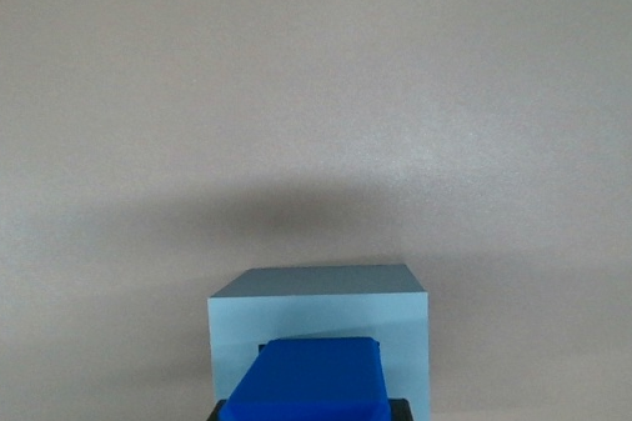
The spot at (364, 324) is 7.9 cm above the tabletop.
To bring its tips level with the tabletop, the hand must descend 12.7 cm.
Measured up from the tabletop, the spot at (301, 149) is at 0.0 cm.
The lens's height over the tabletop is 27.7 cm.
